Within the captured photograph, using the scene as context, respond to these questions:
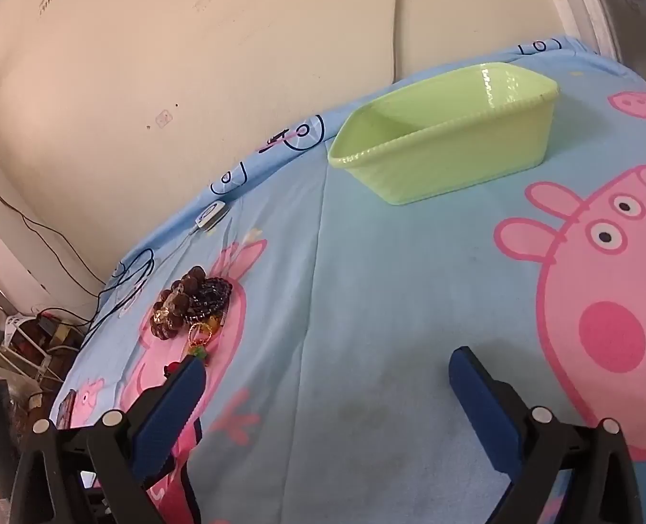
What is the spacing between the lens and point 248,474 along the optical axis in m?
0.116

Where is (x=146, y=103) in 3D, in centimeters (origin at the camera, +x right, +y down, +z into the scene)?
(-32.3, -29.6, 41.0)

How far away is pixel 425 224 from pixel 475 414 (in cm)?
12.6

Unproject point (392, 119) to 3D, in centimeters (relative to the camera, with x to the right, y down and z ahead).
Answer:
(7.5, -15.6, 28.8)

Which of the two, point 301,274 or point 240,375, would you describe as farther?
point 301,274

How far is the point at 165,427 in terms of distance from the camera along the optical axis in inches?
2.74

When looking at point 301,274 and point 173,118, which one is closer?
point 301,274

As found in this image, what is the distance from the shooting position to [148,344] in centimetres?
28.0

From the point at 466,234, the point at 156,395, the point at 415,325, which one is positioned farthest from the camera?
the point at 466,234

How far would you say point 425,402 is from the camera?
0.104 m

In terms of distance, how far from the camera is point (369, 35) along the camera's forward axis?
0.346 m

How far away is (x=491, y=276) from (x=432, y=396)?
2.54 inches

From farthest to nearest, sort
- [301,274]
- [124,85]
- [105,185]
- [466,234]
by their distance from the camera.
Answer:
[105,185]
[124,85]
[301,274]
[466,234]

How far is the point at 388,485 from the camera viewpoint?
8.6 centimetres

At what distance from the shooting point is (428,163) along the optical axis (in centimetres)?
16.9

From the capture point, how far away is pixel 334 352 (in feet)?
0.483

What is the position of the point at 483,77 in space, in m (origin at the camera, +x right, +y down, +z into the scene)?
(0.157, -0.185, 0.215)

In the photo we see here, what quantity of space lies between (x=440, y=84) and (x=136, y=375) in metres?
0.443

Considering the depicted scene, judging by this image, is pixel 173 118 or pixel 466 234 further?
pixel 173 118

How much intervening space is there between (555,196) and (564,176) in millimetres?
24

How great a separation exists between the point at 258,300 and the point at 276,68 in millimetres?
377

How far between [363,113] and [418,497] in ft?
1.057

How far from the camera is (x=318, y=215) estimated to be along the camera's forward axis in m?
0.267
